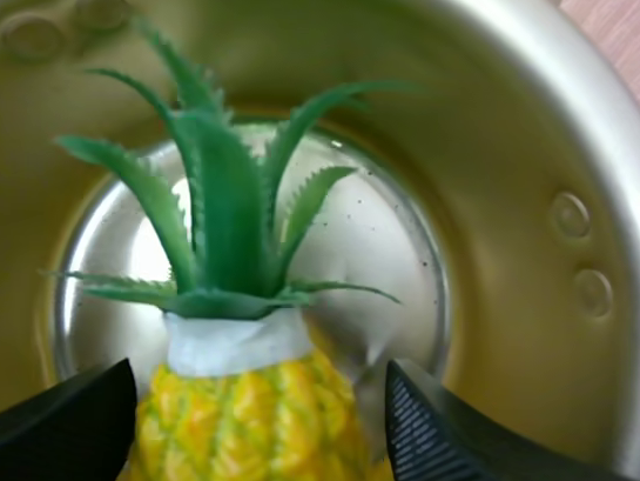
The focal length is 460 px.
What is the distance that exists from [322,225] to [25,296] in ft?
0.290

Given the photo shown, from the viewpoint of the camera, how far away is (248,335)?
9.0 cm

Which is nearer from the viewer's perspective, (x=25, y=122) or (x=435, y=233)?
(x=25, y=122)

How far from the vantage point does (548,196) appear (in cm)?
8.7

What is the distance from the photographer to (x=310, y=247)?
0.461 ft

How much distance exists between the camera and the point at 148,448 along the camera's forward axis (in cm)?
8.6

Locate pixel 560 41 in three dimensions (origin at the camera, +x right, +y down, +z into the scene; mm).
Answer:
(38, -31, 72)

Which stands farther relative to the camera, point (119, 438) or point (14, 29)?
point (119, 438)

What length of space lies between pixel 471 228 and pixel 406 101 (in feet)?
0.122

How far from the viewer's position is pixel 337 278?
140mm

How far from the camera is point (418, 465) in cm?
8.8

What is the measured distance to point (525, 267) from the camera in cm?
10.2

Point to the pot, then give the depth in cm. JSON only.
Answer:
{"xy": [544, 146], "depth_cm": 8.1}

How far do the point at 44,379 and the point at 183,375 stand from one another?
0.073m

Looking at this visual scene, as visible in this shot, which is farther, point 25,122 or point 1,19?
point 25,122

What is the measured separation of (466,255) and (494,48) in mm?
63

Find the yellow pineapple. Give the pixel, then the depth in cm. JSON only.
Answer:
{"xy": [241, 463], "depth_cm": 8.0}

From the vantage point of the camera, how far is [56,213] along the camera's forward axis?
0.419 feet

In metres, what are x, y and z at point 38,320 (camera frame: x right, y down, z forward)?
(-0.084, 0.024, 0.132)
